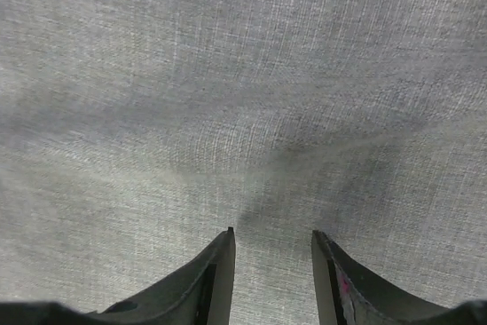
How far do I need to slide sideways to line up with the cloth at (x=380, y=113)? [inches]
Answer: The left-right offset of the cloth at (x=380, y=113) with respect to the end effector is 1.6 inches to the right.
find the forward offset of the cloth at (x=380, y=113) from the fingertips along the gripper's pointing direction
[inches]
Answer: The cloth at (x=380, y=113) lies ahead of the gripper tips, along the gripper axis, by 1.0 inches.
